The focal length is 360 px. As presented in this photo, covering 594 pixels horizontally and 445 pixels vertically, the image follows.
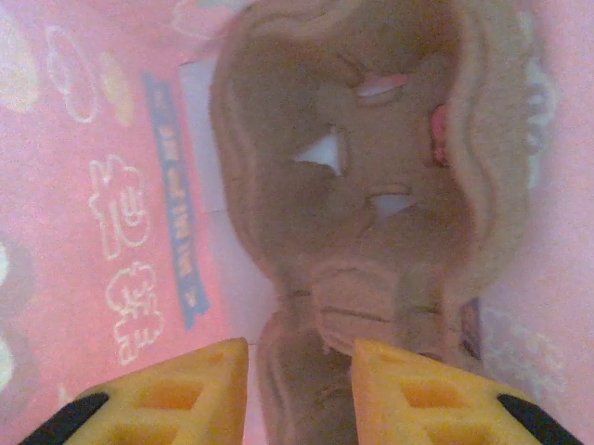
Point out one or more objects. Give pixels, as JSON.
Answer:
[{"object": "brown cardboard cup carrier", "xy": [371, 185]}]

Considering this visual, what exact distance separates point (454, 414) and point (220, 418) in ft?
0.129

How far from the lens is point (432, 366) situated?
0.074 meters

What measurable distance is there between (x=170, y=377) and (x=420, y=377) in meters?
0.049

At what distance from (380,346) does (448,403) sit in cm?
1.9

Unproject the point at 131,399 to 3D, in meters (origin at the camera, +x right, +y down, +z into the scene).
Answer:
(-0.030, 0.031, 0.063)

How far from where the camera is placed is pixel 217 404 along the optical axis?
62mm

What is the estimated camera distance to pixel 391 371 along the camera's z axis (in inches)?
2.85

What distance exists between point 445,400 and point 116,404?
2.38 inches

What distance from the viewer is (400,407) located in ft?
0.199

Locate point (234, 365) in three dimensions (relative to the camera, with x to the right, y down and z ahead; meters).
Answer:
(-0.014, 0.031, 0.075)

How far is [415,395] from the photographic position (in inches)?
2.82

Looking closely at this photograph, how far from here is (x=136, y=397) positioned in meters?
0.064

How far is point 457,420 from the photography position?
2.28 inches

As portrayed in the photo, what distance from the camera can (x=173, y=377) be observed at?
7.1cm
